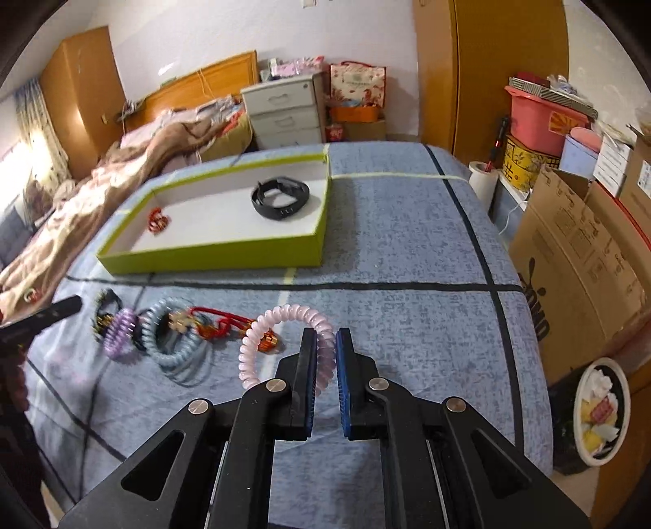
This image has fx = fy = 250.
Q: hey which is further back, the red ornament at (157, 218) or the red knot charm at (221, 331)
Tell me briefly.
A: Looks like the red ornament.
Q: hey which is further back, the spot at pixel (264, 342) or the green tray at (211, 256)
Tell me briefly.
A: Looks like the green tray at (211, 256).
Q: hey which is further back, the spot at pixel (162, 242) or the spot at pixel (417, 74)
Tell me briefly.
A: Looks like the spot at pixel (417, 74).
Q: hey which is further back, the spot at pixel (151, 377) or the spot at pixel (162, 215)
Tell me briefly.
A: Looks like the spot at pixel (162, 215).
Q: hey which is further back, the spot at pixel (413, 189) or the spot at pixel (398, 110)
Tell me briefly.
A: Looks like the spot at pixel (398, 110).
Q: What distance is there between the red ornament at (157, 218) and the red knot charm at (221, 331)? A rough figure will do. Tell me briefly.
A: I'd say 22 centimetres.
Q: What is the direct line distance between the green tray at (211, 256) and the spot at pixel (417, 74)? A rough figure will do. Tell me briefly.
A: Best guess: 175 centimetres.
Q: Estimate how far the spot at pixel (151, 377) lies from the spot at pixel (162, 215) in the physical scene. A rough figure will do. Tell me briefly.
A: About 23 centimetres, straight-line.
